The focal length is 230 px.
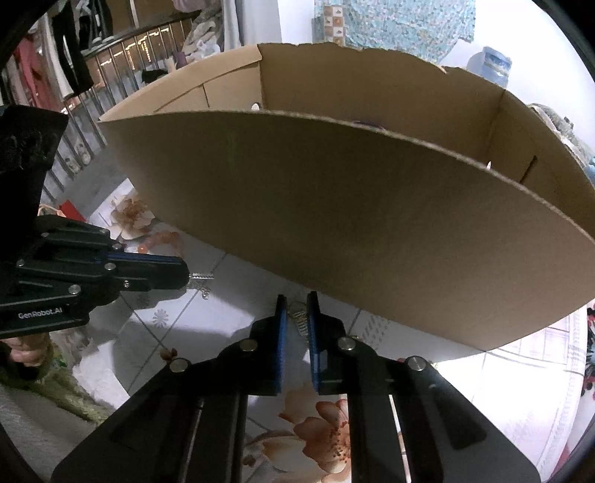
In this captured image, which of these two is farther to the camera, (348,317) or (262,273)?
(262,273)

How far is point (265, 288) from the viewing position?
0.143 metres

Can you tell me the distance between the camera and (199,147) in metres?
0.069

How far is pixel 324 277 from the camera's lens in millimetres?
114

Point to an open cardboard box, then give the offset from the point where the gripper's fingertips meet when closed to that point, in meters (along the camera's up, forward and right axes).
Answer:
(372,223), offset (0.043, -0.065, 0.021)

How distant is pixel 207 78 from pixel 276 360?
24.1 cm

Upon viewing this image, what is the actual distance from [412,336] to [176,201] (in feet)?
0.536

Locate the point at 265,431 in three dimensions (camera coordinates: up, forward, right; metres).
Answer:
(-0.101, 0.093, -0.016)

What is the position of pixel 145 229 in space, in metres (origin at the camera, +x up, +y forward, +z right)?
(0.016, 0.183, -0.142)

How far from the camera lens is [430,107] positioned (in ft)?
0.583

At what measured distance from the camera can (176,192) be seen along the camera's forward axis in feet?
0.367

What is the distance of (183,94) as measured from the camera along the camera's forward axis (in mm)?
156

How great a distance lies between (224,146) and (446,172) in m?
0.061

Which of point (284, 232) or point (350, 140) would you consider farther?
point (284, 232)

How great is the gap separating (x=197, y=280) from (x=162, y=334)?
1.86 inches

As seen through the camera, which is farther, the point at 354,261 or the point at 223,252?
the point at 223,252

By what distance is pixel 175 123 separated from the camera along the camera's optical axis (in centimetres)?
6.3

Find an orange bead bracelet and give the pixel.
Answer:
(160, 240)

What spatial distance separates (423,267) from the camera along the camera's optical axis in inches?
2.67
